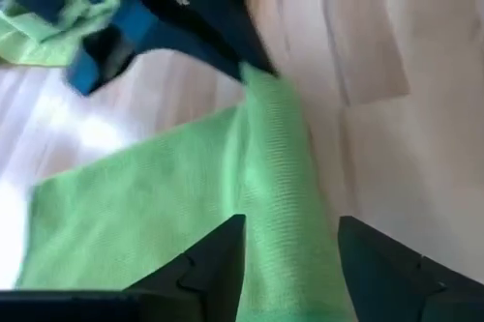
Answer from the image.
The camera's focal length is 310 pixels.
[request] Tell me whether the green towel seen at (124, 211) is left or right of the end effector.
[reply] left
[request] The lime green microfiber cloth seen at (22, 40): left or right of the hand?
[reply] left
[request] gripper pushed 10 cm where it points... still short of the lime green microfiber cloth seen at (22, 40)? (yes/no)
[reply] yes
[request] How far is the lime green microfiber cloth seen at (22, 40) displaced vertically from the end effector's aim, in the end effector frame? Roughly is fine.
[reply] 8 cm up
